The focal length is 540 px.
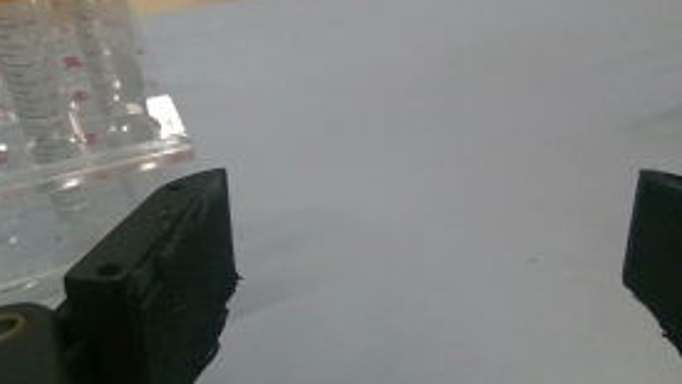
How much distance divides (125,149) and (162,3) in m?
0.300

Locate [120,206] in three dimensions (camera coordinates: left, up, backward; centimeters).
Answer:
(7.2, -0.5, -18.0)

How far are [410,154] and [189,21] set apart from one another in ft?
0.619

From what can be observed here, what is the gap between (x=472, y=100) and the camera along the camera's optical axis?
0.326m

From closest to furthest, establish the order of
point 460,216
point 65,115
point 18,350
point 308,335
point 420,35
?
point 18,350, point 65,115, point 308,335, point 460,216, point 420,35

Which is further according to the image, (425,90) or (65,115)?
(425,90)

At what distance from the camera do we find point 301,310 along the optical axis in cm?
21.2

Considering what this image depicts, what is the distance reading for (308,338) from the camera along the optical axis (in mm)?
204

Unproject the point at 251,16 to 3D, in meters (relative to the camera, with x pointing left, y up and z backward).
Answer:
(0.062, 0.124, -0.382)

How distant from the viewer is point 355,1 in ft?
1.348

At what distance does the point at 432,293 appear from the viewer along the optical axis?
0.221 meters

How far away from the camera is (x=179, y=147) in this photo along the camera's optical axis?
0.170m

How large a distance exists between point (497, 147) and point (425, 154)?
4.3 cm

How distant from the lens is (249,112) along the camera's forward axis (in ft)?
0.989

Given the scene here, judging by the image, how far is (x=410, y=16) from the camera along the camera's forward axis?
0.400 meters

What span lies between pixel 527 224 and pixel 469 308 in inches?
2.40

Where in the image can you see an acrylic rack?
(43,179)

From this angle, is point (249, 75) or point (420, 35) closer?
point (249, 75)
